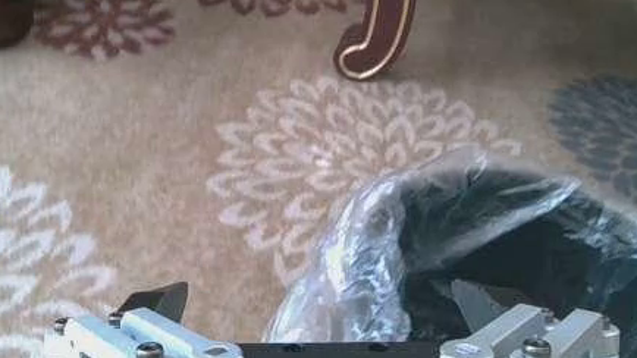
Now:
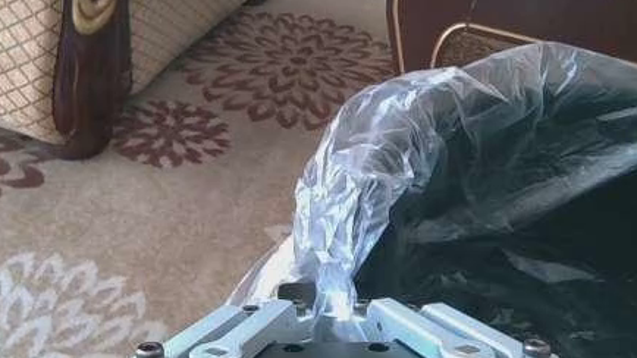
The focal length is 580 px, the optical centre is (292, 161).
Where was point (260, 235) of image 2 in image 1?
[210, 133]
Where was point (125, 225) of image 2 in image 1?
[48, 124]
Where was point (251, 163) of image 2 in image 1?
[200, 54]
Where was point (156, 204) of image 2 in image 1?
[86, 100]
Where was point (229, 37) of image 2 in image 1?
out of view
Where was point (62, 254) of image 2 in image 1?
out of view
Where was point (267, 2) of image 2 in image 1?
out of view
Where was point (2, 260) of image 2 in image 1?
out of view
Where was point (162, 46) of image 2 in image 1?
out of view
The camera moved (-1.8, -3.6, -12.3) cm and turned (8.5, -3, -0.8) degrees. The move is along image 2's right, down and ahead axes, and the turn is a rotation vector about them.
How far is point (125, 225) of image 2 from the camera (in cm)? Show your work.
Match in image 1: (48, 124)
Lens distortion: small
Without the rotation = (48, 124) rotated by (-8.5, 3, 0.8) degrees = (83, 207)
Disparity in x = 83 - 125 = -42 px
Pixels from centre = 83 - 292 = -209 px
Depth = (focal length · move right - pixels from centre · move ahead) / disparity = (580 · (-1.8) - (-209) · (-12.3)) / (-42) = (-1044 - 2570.7) / (-42) = -3614.7 / (-42) = 86.1 cm
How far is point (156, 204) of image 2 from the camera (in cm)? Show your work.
Match in image 1: (86, 100)
Lens distortion: small
Without the rotation = (86, 100) rotated by (-8.5, 3, 0.8) degrees = (121, 184)
Disparity in x = 121 - 156 = -35 px
Pixels from centre = 121 - 292 = -171 px
Depth = (focal length · move right - pixels from centre · move ahead) / disparity = (580 · (-1.8) - (-171) · (-12.3)) / (-35) = (-1044 - 2103.3) / (-35) = -3147.3 / (-35) = 89.9 cm
